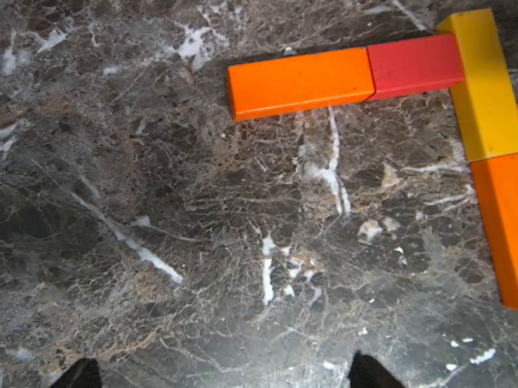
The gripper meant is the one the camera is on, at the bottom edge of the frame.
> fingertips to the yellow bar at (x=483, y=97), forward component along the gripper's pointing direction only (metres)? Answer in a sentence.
In the pointing direction, the distance still to close between the jaws and the yellow bar at (x=483, y=97) is 0.138 m.
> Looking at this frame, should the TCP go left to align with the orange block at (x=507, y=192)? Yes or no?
No.
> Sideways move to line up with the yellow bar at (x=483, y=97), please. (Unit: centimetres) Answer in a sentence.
The side-to-side move that centers the gripper on the yellow bar at (x=483, y=97) is 16.9 cm right.
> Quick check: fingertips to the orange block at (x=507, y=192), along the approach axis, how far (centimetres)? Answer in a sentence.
Ignoring sideways offset, the orange block at (x=507, y=192) is ahead of the fingertips along the gripper's axis by 11.0 cm.
